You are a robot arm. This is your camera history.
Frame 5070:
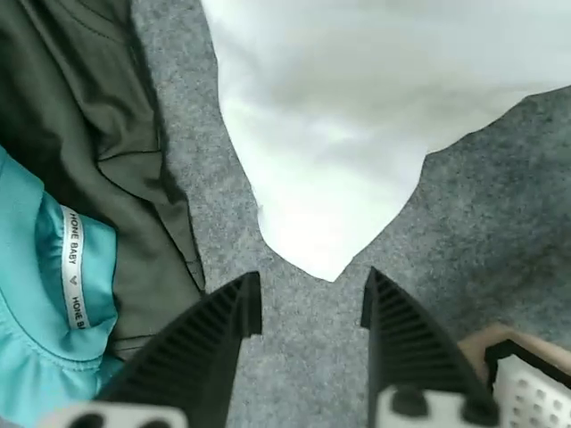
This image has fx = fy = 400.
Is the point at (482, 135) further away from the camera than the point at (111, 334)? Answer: No.
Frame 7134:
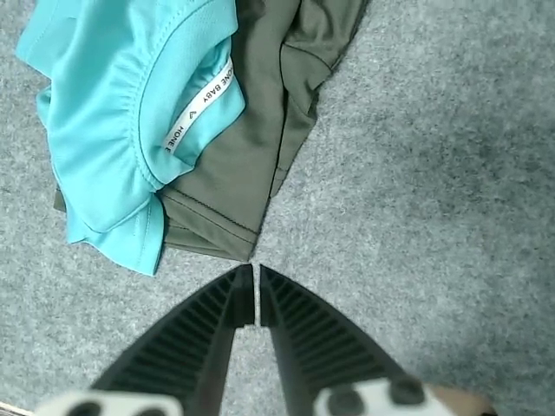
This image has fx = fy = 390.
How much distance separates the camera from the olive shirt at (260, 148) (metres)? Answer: About 0.235 m.
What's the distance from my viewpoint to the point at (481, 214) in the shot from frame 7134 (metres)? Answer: About 0.220 m.
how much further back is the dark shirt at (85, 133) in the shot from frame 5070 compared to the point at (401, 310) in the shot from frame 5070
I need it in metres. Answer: About 0.097 m.
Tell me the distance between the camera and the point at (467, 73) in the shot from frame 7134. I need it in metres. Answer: About 0.218 m.
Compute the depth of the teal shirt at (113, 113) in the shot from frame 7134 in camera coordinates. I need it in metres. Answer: About 0.211 m.
